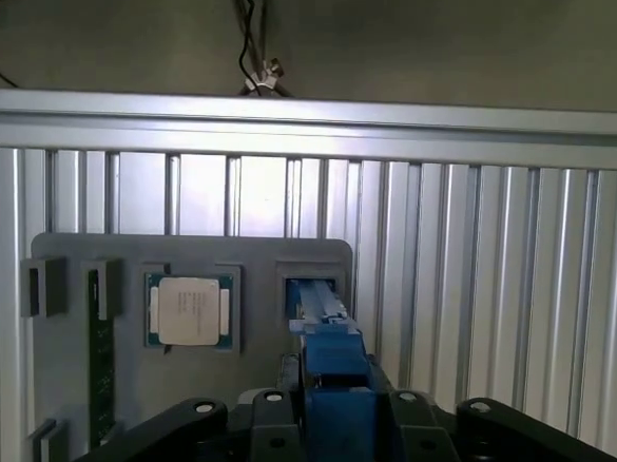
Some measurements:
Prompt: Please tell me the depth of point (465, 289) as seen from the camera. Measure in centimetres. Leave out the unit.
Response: 28.2

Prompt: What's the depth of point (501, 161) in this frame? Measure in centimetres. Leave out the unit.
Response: 28.0

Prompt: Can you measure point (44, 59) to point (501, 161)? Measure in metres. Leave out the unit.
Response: 1.201

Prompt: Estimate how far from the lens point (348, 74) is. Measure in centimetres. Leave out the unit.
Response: 108.5

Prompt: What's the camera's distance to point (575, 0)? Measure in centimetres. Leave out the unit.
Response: 112.2

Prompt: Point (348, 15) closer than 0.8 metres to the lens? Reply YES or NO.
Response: NO

